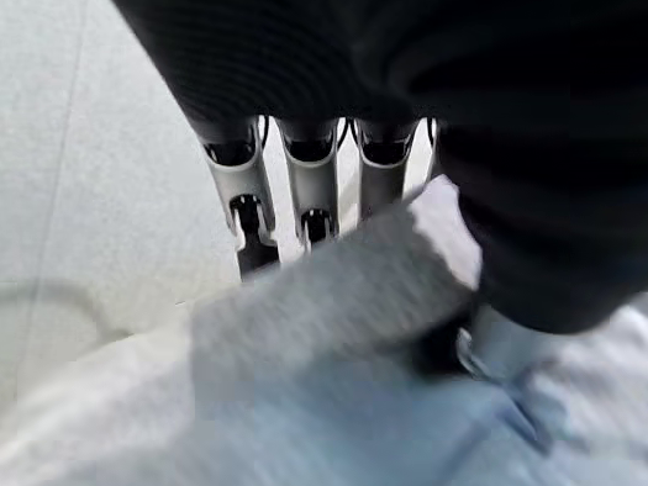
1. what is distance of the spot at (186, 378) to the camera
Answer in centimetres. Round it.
10 cm
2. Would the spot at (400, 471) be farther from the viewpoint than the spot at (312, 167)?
no
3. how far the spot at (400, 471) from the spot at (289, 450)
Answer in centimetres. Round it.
3 cm
